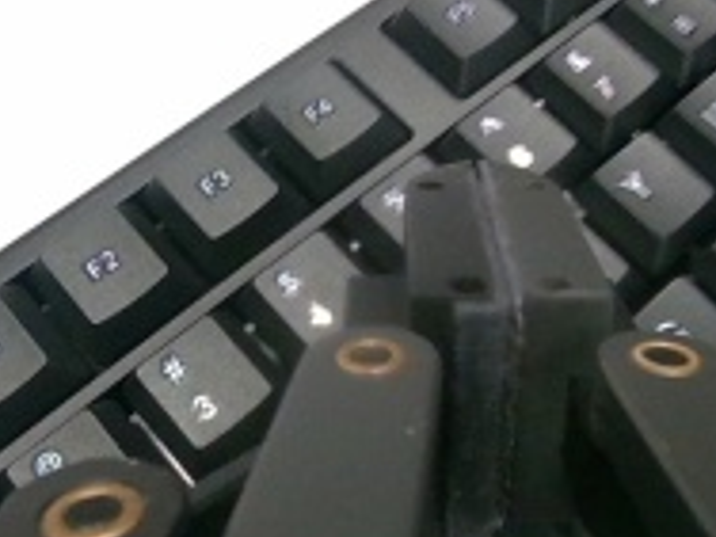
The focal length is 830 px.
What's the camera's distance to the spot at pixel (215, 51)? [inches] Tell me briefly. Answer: Along the camera's viewing axis, the spot at pixel (215, 51) is 6.1 in out.
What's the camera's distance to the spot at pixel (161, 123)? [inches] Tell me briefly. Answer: Along the camera's viewing axis, the spot at pixel (161, 123) is 5.8 in out.
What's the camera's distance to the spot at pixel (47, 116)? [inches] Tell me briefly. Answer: Along the camera's viewing axis, the spot at pixel (47, 116) is 5.8 in out.
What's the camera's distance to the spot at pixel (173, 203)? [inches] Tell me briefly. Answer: Along the camera's viewing axis, the spot at pixel (173, 203) is 4.7 in out.
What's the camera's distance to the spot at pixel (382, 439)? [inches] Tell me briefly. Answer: Along the camera's viewing axis, the spot at pixel (382, 439) is 2.6 in out.
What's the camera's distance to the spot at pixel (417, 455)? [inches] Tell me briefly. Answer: Along the camera's viewing axis, the spot at pixel (417, 455) is 2.5 in out.
